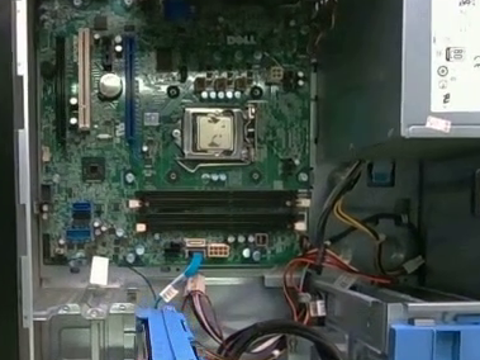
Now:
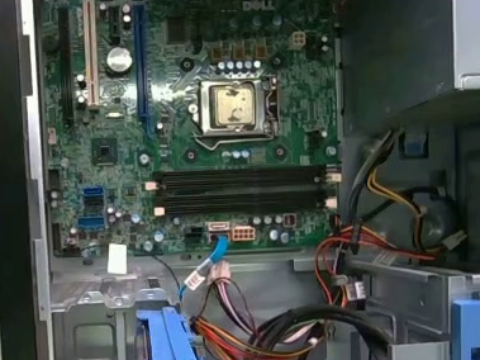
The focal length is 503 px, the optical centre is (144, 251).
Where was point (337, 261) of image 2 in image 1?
[303, 280]
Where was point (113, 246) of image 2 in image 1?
[96, 258]
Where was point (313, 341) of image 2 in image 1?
[276, 353]
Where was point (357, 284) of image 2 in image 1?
[319, 302]
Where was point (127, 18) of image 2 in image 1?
[119, 48]
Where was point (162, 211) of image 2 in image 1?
[144, 227]
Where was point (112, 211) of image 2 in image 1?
[98, 224]
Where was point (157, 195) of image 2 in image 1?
[140, 212]
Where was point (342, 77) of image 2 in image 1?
[316, 109]
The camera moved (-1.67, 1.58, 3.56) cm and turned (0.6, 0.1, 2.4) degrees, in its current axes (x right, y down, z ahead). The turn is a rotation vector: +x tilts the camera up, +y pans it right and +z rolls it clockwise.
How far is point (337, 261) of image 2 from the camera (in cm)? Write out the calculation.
Match in image 1: (303, 280)
Lens distortion: small
Without the rotation = (303, 280) rotated by (-0.6, -0.1, -2.4) degrees = (303, 279)
Disparity in x = 303 - 337 = -34 px
Pixels from centre = 303 - 144 = 159 px
Depth = (focal length · move right - pixels from centre · move ahead) / disparity = (503 · (-1.67) - 159 · 3.56) / (-34) = (-840.01 - 566.04) / (-34) = -1406.05 / (-34) = 41.4 cm
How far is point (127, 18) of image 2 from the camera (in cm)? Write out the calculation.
Match in image 1: (119, 48)
Lens distortion: small
Without the rotation = (119, 48) rotated by (-0.6, -0.1, -2.4) degrees = (110, 55)
Disparity in y = 55 - 18 = 37 px
Pixels from centre = 55 - 251 = -196 px
Depth = (focal length · move down - pixels from centre · move ahead) / disparity = (503 · 1.58 - (-196) · 3.56) / 37 = (794.74 - (-697.76)) / 37 = 1492.5 / 37 = 40.3 cm
